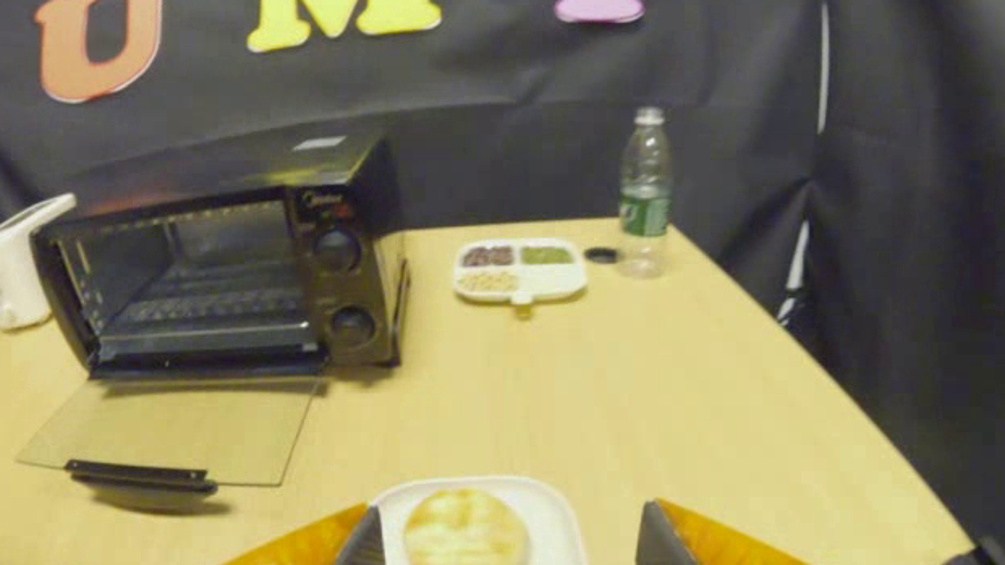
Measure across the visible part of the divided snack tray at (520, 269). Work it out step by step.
Actual size ≈ 15.4 cm
Edge pixels: (453, 271), (586, 271)
Apparent size = 586 − 453 = 133 px
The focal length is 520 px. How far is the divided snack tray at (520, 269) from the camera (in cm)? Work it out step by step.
Depth = focal length × actual size / apparent size = 520 × 15.4 / 133 = 60.2 cm
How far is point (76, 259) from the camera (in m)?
0.39
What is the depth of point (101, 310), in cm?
43.2
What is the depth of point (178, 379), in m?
0.44
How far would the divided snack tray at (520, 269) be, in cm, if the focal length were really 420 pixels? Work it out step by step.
Depth = focal length × actual size / apparent size = 420 × 15.4 / 133 = 48.6 cm
